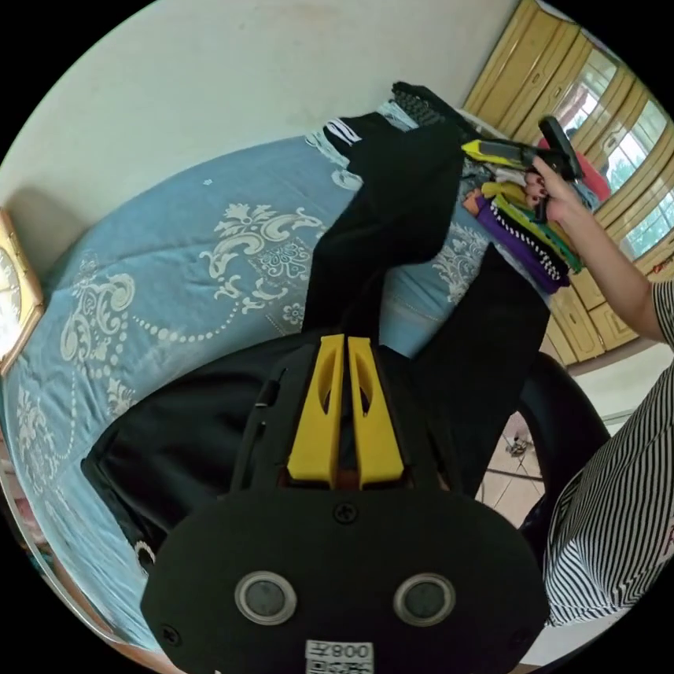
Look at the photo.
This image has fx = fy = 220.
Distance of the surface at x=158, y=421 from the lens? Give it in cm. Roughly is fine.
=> 29 cm.
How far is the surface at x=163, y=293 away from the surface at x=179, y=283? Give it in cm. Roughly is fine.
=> 4 cm.
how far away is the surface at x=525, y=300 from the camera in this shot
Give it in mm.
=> 573 mm.
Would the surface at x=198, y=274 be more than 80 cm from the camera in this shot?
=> Nope.
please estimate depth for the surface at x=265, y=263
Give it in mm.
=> 466 mm.
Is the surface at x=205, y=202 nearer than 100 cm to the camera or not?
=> Yep.
